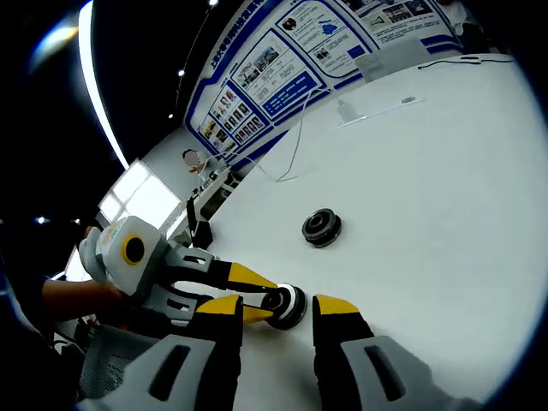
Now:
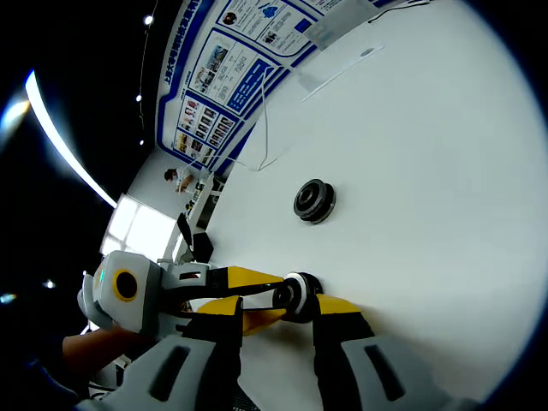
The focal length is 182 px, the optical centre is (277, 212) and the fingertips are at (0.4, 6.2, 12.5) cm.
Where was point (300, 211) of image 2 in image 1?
[307, 232]
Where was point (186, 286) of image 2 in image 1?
[187, 267]
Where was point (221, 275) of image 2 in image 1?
[224, 267]
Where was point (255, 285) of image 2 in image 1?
[251, 285]
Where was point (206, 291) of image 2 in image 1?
[205, 277]
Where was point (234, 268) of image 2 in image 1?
[237, 265]
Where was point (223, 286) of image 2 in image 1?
[223, 277]
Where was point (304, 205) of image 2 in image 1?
[312, 228]
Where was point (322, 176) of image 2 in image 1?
[333, 208]
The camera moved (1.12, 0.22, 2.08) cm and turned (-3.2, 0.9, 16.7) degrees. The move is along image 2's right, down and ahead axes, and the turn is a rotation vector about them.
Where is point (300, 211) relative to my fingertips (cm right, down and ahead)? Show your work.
Same point in image 1: (307, 232)
Lens distortion: small
Without the rotation = (307, 232) rotated by (3.2, -0.9, -16.7) degrees = (307, 213)
Shift in x = 307 - 300 = 7 px, too small to triangulate
Depth ~ 17.3 cm
Right of the camera = (x - centre x) * depth / focal length = (300 - 277) * 17.3 / 182 = 2.2 cm
Down from the camera = (y - centre y) * depth / focal length = (211 - 212) * 17.3 / 182 = -0.1 cm
From the fingertips = (right, down, depth) - fingertips = (2.2, -0.1, 17.3) - (0.4, 6.2, 12.5) = (1.8, -6.3, 4.8) cm
Would the fingertips close on that exact spot? no
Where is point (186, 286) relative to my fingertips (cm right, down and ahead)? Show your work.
Same point in image 1: (187, 267)
Lens distortion: too large to triangulate
Depth ~ 14.0 cm
Right of the camera ~ -8.3 cm
Down from the camera ~ 6.7 cm
From the fingertips = (right, down, depth) - fingertips = (-8.3, 6.7, 14.0) - (0.4, 6.2, 12.5) = (-8.7, 0.5, 1.5) cm
Would the fingertips close on that exact spot? no
